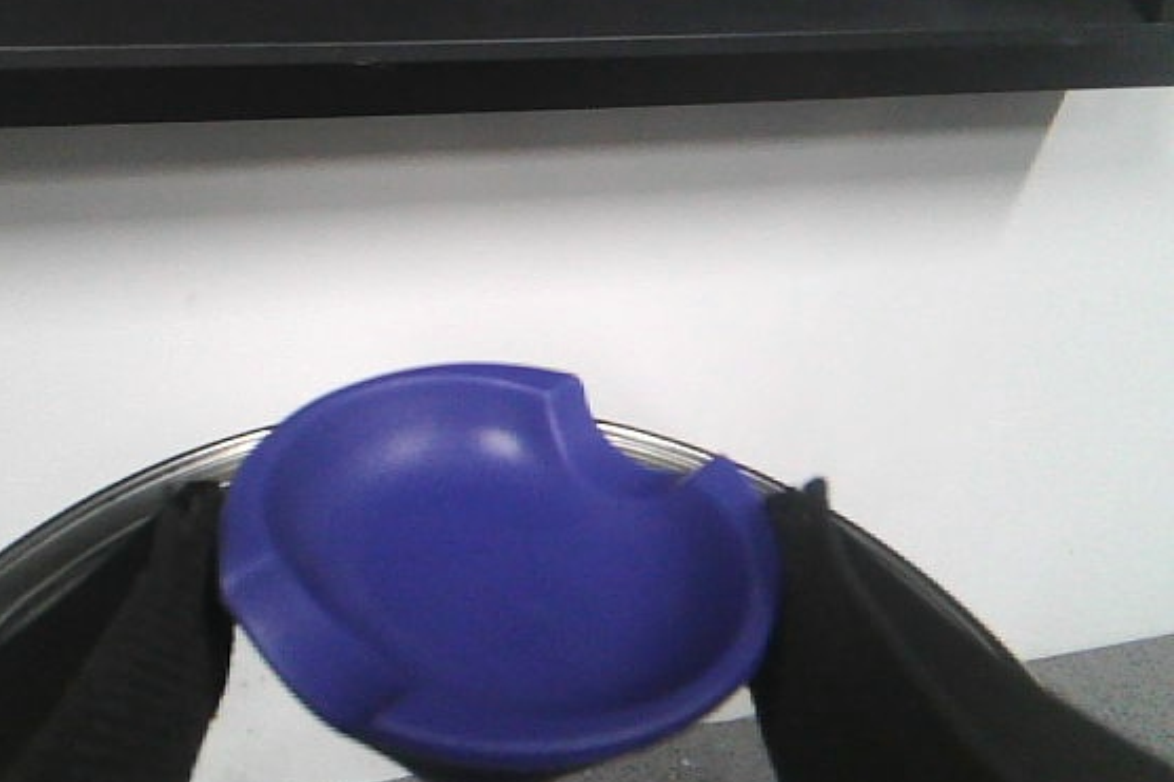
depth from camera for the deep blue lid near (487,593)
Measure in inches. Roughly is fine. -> It's 4 inches away.
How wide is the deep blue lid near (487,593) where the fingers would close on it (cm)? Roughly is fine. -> 5 centimeters
